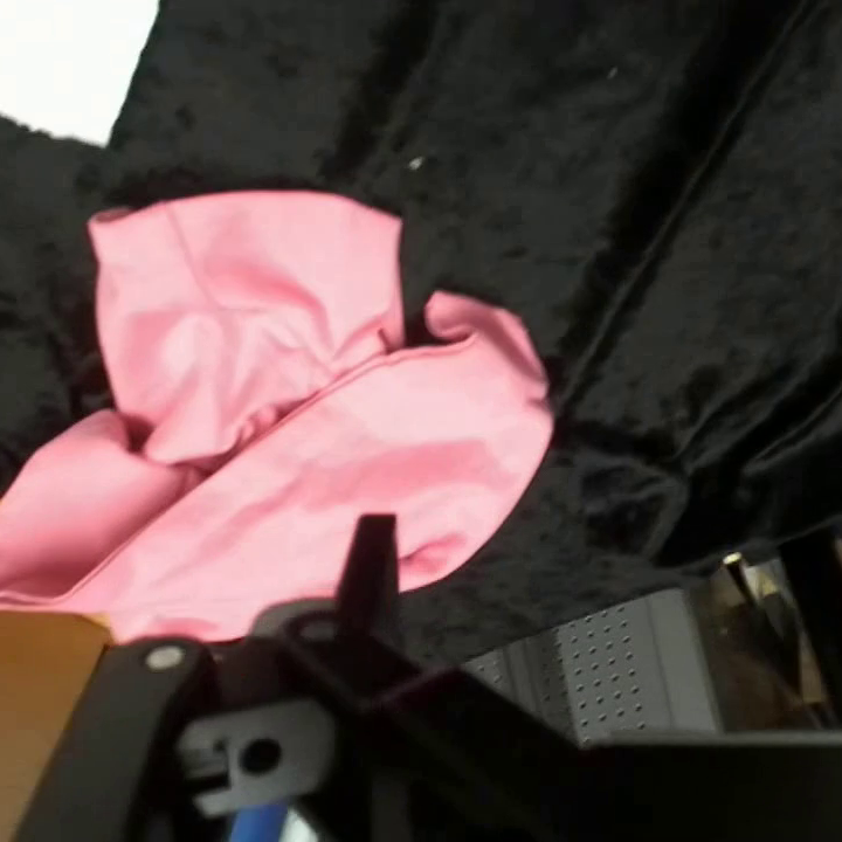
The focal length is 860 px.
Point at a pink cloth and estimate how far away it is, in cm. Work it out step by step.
Position in the image: (291, 425)
Endpoints: (111, 383), (483, 542)
Apparent span = √((483 - 111)² + (542 - 383)²) = 405 px
True span ≈ 17.6 cm
Depth = focal length × true span / apparent span = 860 × 17.6 / 405 = 37.4 cm
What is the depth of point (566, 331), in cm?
36.8
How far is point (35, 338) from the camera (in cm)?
36.8
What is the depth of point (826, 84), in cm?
29.6
